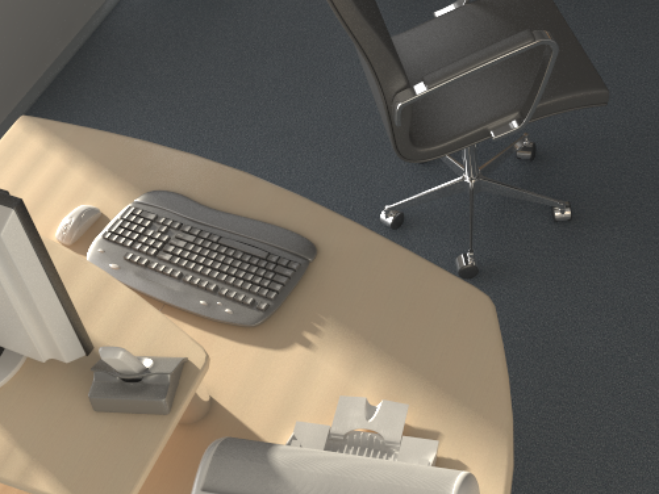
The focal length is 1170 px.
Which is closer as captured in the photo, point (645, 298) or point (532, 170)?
point (645, 298)

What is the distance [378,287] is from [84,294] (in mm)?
567

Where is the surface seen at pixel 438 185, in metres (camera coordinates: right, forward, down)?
(0.33, 3.50, -0.18)

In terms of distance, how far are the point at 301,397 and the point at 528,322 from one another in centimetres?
112

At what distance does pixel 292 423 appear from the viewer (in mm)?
2118

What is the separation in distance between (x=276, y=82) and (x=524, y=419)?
1588 millimetres

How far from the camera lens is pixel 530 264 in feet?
10.6

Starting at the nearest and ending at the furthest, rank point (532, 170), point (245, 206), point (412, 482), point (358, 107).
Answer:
point (412, 482), point (245, 206), point (532, 170), point (358, 107)

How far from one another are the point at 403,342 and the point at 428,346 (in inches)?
1.9

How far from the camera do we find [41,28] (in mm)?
4112

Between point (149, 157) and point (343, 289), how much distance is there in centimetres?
65

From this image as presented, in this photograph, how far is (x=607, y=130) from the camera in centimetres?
355

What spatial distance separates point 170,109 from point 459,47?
1.24 metres

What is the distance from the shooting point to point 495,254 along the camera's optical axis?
10.8ft

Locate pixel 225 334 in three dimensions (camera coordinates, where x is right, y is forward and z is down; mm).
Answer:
(-203, 2284, 170)

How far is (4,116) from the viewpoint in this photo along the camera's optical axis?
402 centimetres

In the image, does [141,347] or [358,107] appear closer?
[141,347]

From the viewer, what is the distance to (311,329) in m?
2.26

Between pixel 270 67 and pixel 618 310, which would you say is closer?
pixel 618 310

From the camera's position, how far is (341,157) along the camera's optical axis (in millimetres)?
3659

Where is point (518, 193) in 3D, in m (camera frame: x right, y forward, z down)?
(0.53, 3.31, -0.15)

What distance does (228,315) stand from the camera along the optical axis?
229 centimetres

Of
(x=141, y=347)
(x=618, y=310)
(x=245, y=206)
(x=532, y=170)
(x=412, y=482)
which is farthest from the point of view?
(x=532, y=170)
